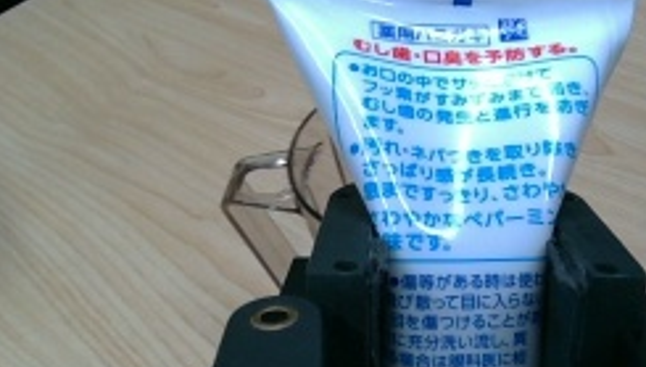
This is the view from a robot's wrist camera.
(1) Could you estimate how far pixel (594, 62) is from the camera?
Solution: Somewhere near 85 mm.
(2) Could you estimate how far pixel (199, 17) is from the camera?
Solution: I'd say 475 mm.
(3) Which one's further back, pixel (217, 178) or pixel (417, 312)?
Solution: Pixel (217, 178).
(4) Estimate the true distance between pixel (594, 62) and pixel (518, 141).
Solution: They're about 18 mm apart.
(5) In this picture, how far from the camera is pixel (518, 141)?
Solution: 84 mm.
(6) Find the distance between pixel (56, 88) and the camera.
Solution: Around 446 mm.
